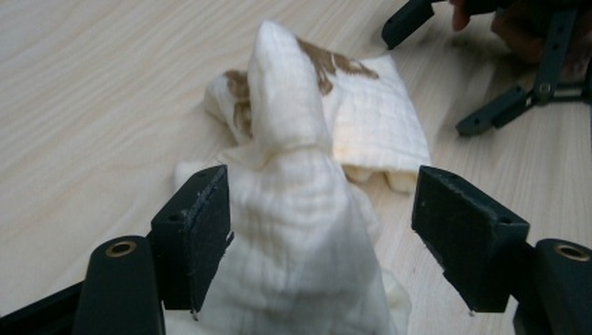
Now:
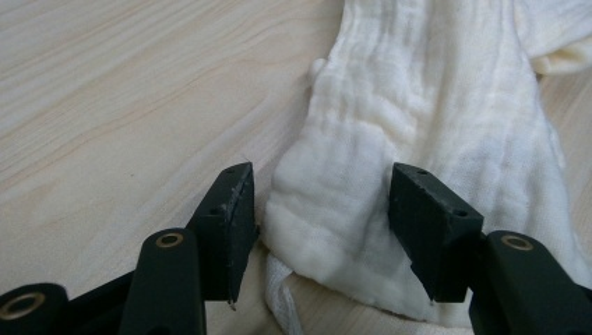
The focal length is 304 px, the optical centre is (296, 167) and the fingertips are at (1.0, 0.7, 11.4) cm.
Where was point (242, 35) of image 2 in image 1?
[111, 141]
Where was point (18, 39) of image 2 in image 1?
out of view
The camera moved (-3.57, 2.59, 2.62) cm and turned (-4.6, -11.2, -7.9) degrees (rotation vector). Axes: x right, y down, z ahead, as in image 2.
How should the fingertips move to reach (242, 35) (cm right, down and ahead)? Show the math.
In image 1: (111, 141)
Lens distortion: small
With the camera's turn undone = (111, 141) rotated by (4.6, 11.2, 7.9) degrees = (189, 100)
Disparity in y = 100 − 35 = 65 px
Pixels from centre = 100 − 167 = -67 px
Depth = (focal length × move down − pixels from centre × move ahead) ÷ disparity = (304 × 2.59 − (-67) × 2.62) ÷ 65 = (787.36 − (-175.54)) ÷ 65 = 962.9 ÷ 65 = 14.8 cm
Right of the camera = (x − centre x) × depth ÷ focal length = (242 − 296) × 14.8 ÷ 304 = -2.6 cm
Down from the camera = (y − centre y) × depth ÷ focal length = (35 − 167) × 14.8 ÷ 304 = -6.4 cm
From the fingertips = (right, down, depth) − fingertips = (-2.6, -6.4, 14.8) − (1.0, 0.7, 11.4) = (-3.6, -7.1, 3.4) cm
Between the fingers? no
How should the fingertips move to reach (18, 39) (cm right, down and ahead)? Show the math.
In image 1: out of view, so can't triangulate
Estimated depth ≈ 14.0 cm
Right of the camera = (x − centre x) × depth ÷ focal length = (18 − 296) × 14.0 ÷ 304 = -12.8 cm
Down from the camera = (y − centre y) × depth ÷ focal length = (39 − 167) × 14.0 ÷ 304 = -5.9 cm
From the fingertips = (right, down, depth) − fingertips = (-12.8, -5.9, 14.0) − (1.0, 0.7, 11.4) = (-13.8, -6.6, 2.6) cm
Between the fingers? no
